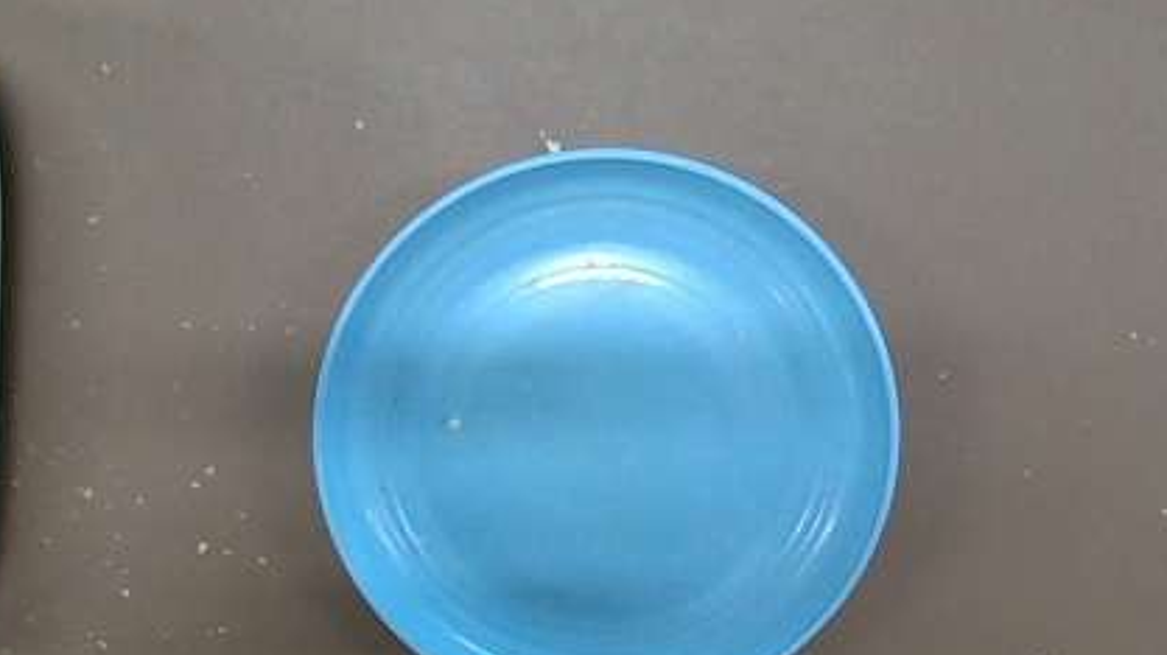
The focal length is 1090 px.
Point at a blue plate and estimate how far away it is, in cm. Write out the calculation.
Position in the image: (611, 410)
Edges: (402, 638), (810, 230)
Size in the image = √((810 − 402)² + (638 − 230)²) = 577 px
Actual size ≈ 19.7 cm
Distance = focal length × actual size / size in the image = 1090 × 19.7 / 577 = 37.2 cm
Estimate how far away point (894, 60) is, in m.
0.359
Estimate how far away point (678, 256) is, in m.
0.367
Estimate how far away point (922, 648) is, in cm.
41.1
